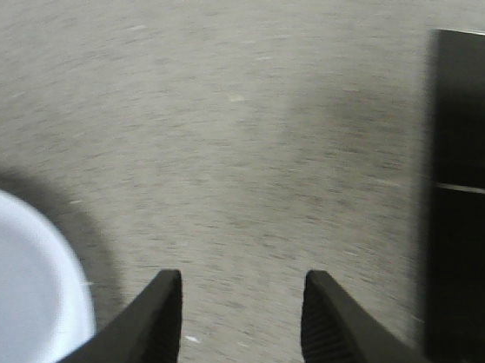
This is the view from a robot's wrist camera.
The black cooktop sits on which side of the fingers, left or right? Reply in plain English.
To grasp the black cooktop, the jaws have to slide right.
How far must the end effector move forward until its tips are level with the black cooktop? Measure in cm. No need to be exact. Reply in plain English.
The forward offset of the black cooktop from the gripper's fingertips along the approach axis is 13 centimetres.
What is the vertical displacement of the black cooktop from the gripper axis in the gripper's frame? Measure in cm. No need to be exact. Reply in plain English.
The up/down move of the end effector in its own frame that lines it up with the black cooktop is 11 centimetres down.
